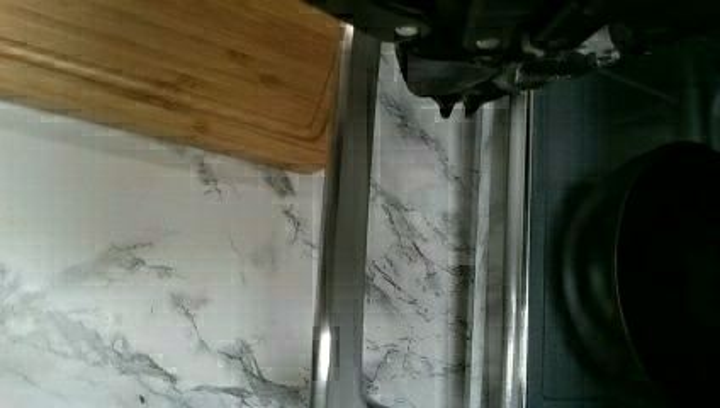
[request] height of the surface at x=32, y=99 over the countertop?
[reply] 0.6 inches
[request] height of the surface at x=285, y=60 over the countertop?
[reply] 0.7 inches
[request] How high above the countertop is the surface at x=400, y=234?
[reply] 0.0 inches
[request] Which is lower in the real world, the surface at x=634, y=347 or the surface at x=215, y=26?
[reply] the surface at x=215, y=26
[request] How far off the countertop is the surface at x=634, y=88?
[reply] 1.3 inches
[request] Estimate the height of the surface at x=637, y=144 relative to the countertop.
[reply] 1.3 inches
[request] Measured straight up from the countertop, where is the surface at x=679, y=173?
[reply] 3.8 inches
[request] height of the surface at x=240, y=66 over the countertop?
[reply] 0.8 inches
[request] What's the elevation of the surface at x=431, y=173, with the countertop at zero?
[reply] 0.0 inches
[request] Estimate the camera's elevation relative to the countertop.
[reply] 11.6 inches
